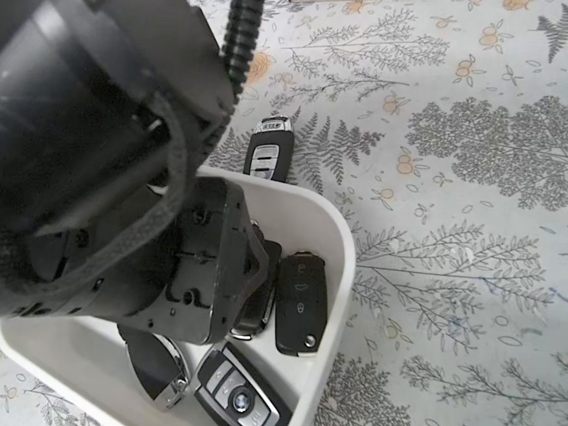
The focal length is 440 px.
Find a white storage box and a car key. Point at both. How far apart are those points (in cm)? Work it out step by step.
White storage box: at (311, 223), depth ≈ 29.3 cm
Car key: at (237, 396), depth ≈ 27.1 cm
Offset across the image ≈ 11.1 cm
Depth offset = 29.3 − 27.1 = 2.2 cm
Total distance = √(offset across the image² + depth offset²) = √(11.1² + 2.2²) = 11.3 cm
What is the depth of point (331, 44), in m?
0.422
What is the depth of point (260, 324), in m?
0.290
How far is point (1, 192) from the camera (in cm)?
9.7
